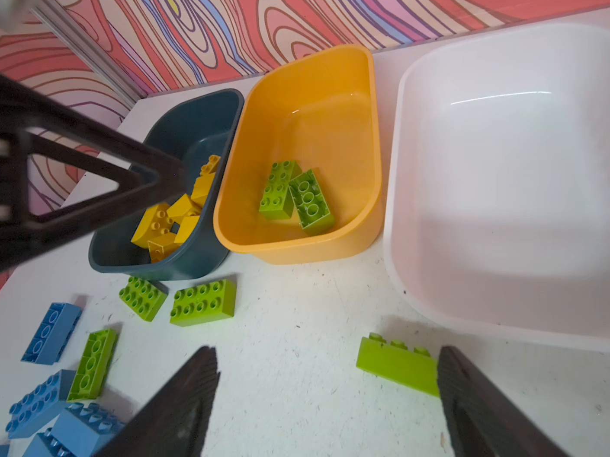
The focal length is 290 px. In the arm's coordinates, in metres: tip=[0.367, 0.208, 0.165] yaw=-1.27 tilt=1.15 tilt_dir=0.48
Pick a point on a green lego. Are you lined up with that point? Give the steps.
Green lego: at (387, 360)
Spot straight below the gripper: (398, 400)
Offset right in the image ≈ 0.002 m
Offset up in the image ≈ 0.018 m
Image right, in the arm's axes = (cos(yaw), sin(yaw)) = (cos(-1.27), sin(-1.27)) = (0.296, -0.955)
Image up, in the arm's axes = (-sin(yaw), cos(yaw)) = (0.955, 0.296)
Move = offset right · image right + offset up · image up = 0.002 · (0.296, -0.955) + 0.018 · (0.955, 0.296) = (0.018, 0.003) m
New position = tip + move = (0.367, 0.208) + (0.018, 0.003) = (0.385, 0.211) m
Length of the move = √(0.018² + 0.003²) = 0.018 m
Lined up (within 0.02 m)? 0.018 < 0.02, so yes
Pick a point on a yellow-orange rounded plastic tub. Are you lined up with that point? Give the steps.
Yellow-orange rounded plastic tub: at (309, 115)
Spot straight below the gripper: (398, 400)
Offset right in the image ≈ -0.069 m
Offset up in the image ≈ 0.314 m
Image right, in the arm's axes = (cos(yaw), sin(yaw)) = (cos(-1.27), sin(-1.27)) = (0.296, -0.955)
Image up, in the arm's axes = (-sin(yaw), cos(yaw)) = (0.955, 0.296)
Move = offset right · image right + offset up · image up = -0.069 · (0.296, -0.955) + 0.314 · (0.955, 0.296) = (0.279, 0.159) m
New position = tip + move = (0.367, 0.208) + (0.279, 0.159) = (0.646, 0.367) m
Length of the move = √(0.279² + 0.159²) = 0.321 m
Lined up (within 0.02 m)? 0.321 ≥ 0.02, so no
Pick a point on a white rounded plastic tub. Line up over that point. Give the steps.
White rounded plastic tub: at (554, 238)
Spot straight below the gripper: (398, 400)
Offset right in the image ≈ 0.134 m
Offset up in the image ≈ 0.091 m
Image right, in the arm's axes = (cos(yaw), sin(yaw)) = (cos(-1.27), sin(-1.27)) = (0.296, -0.955)
Image up, in the arm's axes = (-sin(yaw), cos(yaw)) = (0.955, 0.296)
Move = offset right · image right + offset up · image up = 0.134 · (0.296, -0.955) + 0.091 · (0.955, 0.296) = (0.127, -0.101) m
New position = tip + move = (0.367, 0.208) + (0.127, -0.101) = (0.494, 0.107) m
Length of the move = √(0.127² + (-0.101)²) = 0.162 m
Lined up before the move (within 0.02 m)? 0.162 ≥ 0.02, so no
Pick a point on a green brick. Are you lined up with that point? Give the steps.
Green brick: at (277, 205)
Spot straight below the gripper: (398, 400)
Offset right in the image ≈ -0.097 m
Offset up in the image ≈ 0.167 m
Image right, in the arm's axes = (cos(yaw), sin(yaw)) = (cos(-1.27), sin(-1.27)) = (0.296, -0.955)
Image up, in the arm's axes = (-sin(yaw), cos(yaw)) = (0.955, 0.296)
Move = offset right · image right + offset up · image up = -0.097 · (0.296, -0.955) + 0.167 · (0.955, 0.296) = (0.131, 0.142) m
New position = tip + move = (0.367, 0.208) + (0.131, 0.142) = (0.498, 0.350) m
Length of the move = √(0.131² + 0.142²) = 0.193 m
Lined up (within 0.02 m)? 0.193 ≥ 0.02, so no
